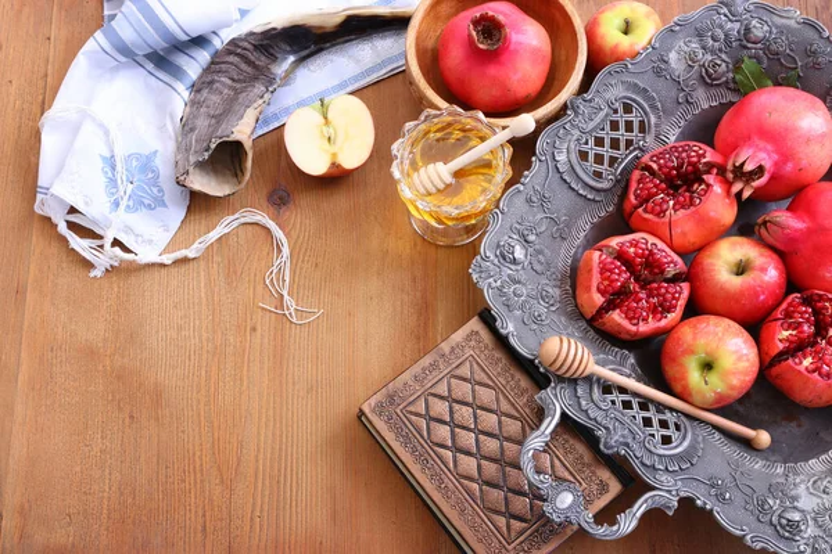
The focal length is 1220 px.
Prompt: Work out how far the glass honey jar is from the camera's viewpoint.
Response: About 0.871 meters.

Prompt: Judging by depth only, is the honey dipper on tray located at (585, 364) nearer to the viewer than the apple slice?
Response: yes

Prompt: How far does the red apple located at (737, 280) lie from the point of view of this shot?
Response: Roughly 0.799 meters from the viewpoint.

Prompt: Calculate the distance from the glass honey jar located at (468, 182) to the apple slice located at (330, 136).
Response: Roughly 0.105 meters in a straight line.

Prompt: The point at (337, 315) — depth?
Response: 0.887 meters.

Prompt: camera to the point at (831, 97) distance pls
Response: Roughly 0.827 meters.

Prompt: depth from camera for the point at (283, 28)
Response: The depth is 0.895 meters.

